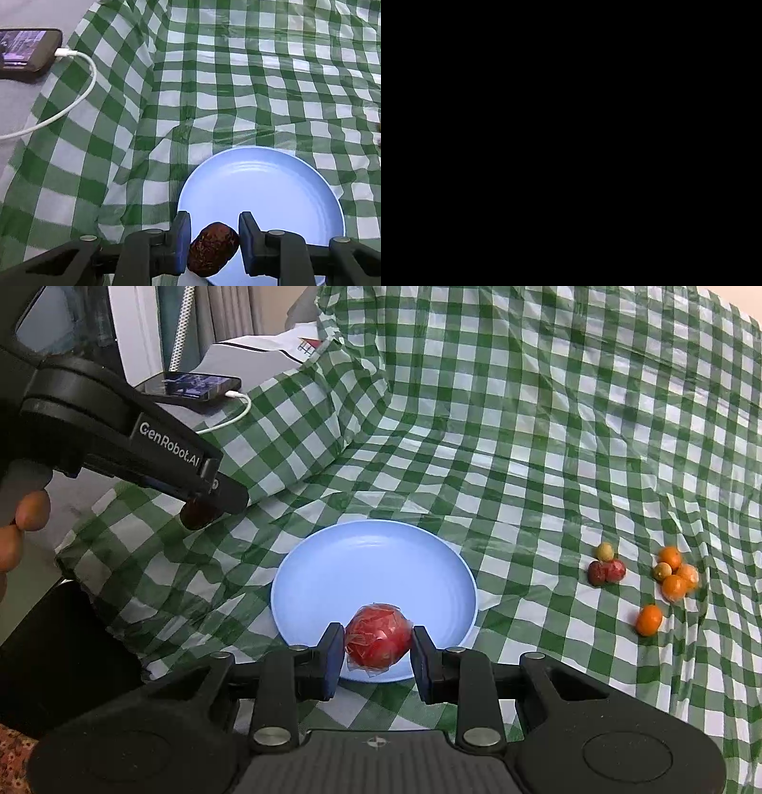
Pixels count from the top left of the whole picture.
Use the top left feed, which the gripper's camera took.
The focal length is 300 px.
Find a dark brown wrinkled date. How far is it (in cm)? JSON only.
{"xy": [212, 250], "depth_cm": 13.6}
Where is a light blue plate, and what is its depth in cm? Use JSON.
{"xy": [265, 187], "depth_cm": 37.5}
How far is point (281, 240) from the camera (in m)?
0.098
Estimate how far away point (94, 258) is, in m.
0.085
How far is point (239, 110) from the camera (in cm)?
46.1
